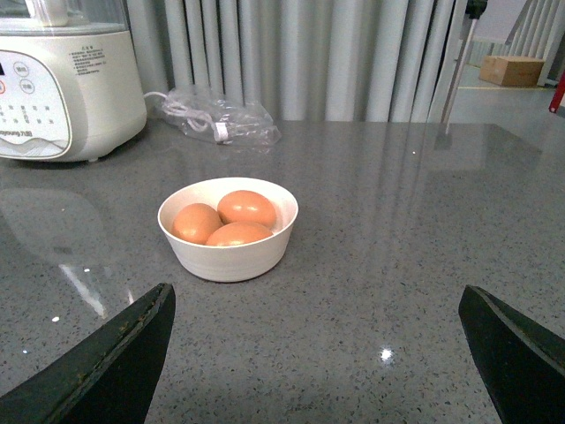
If you compare the white bowl at [230, 264] and the top egg at [242, 205], the one nearest the gripper jaws is the white bowl.
